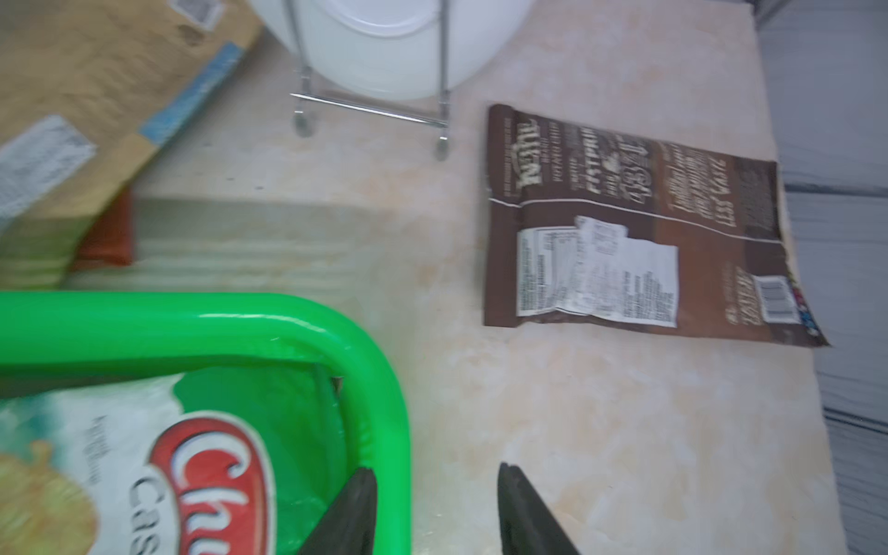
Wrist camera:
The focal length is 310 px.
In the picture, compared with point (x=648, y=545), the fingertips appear higher.
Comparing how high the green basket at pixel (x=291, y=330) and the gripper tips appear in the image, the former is higher.
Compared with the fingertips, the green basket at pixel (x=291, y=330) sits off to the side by 0.069 metres left.
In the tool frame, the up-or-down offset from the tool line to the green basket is 0.010 metres up.
